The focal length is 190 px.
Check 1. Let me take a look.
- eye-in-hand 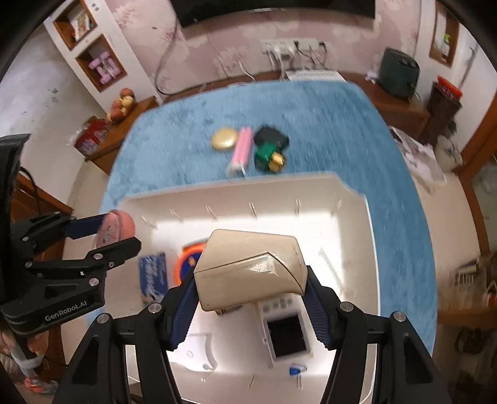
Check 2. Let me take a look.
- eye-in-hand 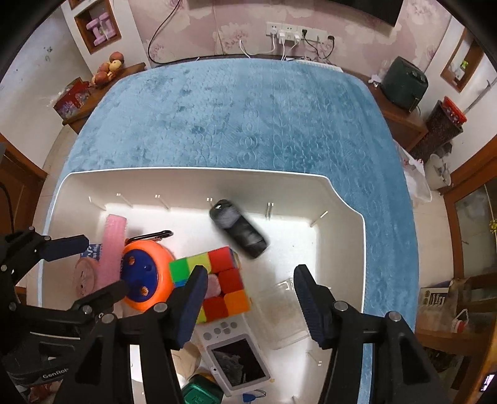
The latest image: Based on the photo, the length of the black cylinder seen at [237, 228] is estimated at 0.066 metres.
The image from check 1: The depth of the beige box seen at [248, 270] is 0.101 metres.
